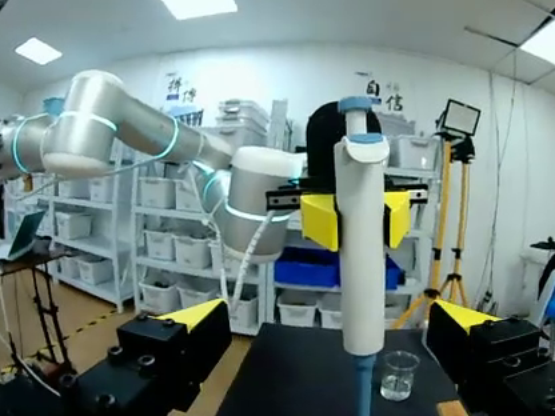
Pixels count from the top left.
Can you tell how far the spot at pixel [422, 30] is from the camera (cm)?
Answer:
Its depth is about 179.0 centimeters.
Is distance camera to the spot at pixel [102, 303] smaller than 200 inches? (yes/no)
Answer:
yes
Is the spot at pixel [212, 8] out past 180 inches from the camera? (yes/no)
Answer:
no
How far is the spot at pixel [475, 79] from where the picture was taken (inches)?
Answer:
The spot at pixel [475, 79] sits about 81.9 inches away.
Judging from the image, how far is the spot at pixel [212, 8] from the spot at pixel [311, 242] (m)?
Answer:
My estimate is 2.183 meters.
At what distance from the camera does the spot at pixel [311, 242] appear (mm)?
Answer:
It's 2407 millimeters away.
